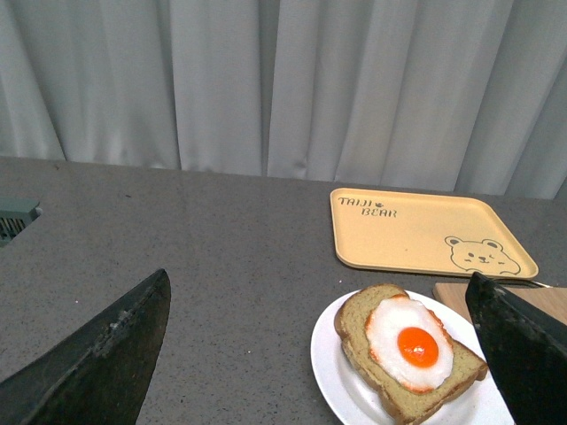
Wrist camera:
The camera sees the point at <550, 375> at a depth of 2.8 in.
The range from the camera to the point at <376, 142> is 27.1 in.
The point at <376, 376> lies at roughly 12.7 in from the camera.
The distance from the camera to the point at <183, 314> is 17.2 in.
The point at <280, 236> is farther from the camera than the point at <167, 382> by 9.0 in.
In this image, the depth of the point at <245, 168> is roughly 29.4 in.
